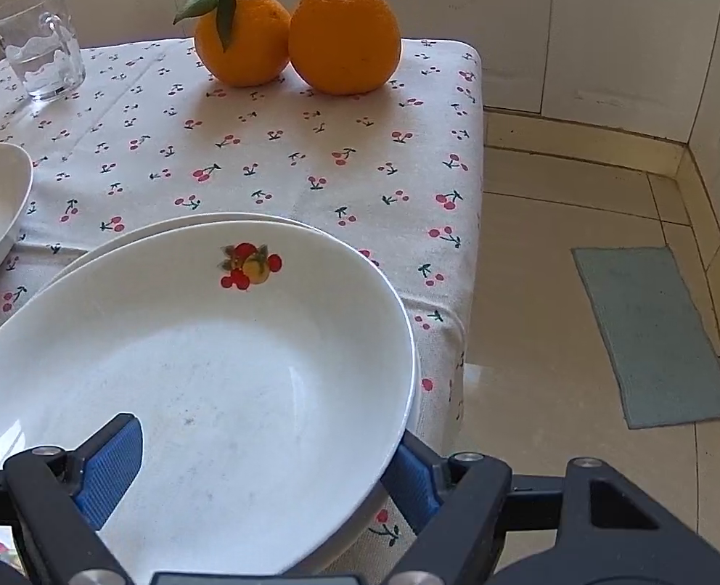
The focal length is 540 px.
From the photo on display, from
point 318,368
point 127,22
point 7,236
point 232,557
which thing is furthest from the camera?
point 127,22

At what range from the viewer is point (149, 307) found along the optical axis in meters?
0.199

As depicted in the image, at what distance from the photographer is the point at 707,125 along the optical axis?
95.2 cm

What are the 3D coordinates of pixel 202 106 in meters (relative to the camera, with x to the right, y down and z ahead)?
(-0.115, -0.142, 0.379)

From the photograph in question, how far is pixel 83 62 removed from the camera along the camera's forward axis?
465 mm

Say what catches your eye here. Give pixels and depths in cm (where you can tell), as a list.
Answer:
- top plate (219, 371): 17.9 cm
- glass mug (38, 45)

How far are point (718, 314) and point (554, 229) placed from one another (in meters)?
0.379

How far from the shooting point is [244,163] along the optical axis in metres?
0.326

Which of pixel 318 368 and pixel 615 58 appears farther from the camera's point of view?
pixel 615 58

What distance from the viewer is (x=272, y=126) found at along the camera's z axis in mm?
351

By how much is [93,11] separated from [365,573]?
54.99 inches

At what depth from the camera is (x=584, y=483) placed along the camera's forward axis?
0.086 metres

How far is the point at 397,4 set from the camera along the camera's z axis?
3.304 feet

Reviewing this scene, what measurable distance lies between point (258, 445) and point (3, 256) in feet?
0.691

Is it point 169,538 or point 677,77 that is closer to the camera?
point 169,538

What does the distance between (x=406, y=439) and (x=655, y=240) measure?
1.085m

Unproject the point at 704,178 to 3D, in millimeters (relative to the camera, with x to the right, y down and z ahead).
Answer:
(750, -238, 970)

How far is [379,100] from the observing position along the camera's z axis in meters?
0.368
